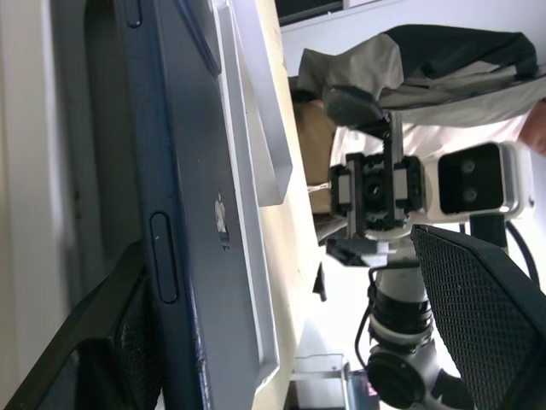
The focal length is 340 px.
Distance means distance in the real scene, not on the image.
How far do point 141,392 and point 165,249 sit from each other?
1.08 inches

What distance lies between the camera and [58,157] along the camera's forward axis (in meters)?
0.092

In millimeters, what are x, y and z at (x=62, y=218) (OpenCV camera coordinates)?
(-57, 4, 89)

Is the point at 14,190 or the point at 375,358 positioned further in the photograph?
the point at 375,358

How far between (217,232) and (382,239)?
16.0 cm

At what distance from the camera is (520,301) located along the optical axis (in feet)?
0.198

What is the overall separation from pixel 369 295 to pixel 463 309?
30.1 cm

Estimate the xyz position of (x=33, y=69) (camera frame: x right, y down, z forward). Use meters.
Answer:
(-0.066, -0.037, 0.091)

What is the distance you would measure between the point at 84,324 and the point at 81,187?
5.2cm

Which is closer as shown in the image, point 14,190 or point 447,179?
point 14,190

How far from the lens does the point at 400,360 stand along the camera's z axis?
342 mm

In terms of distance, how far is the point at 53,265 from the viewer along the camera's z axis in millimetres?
85

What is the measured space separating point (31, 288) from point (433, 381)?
0.372 m

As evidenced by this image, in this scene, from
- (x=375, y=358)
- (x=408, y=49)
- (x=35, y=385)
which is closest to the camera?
(x=35, y=385)

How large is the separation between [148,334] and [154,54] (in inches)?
2.33

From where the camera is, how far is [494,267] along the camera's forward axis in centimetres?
6.9

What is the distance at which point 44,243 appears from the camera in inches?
3.34

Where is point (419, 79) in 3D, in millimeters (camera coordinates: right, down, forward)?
(385, -330, 875)

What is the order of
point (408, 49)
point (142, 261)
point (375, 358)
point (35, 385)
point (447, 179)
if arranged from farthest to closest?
1. point (408, 49)
2. point (375, 358)
3. point (447, 179)
4. point (142, 261)
5. point (35, 385)

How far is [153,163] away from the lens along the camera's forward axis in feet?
0.225

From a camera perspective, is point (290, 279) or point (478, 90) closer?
point (290, 279)

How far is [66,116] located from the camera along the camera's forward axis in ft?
0.322

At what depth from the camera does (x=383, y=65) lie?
853 mm
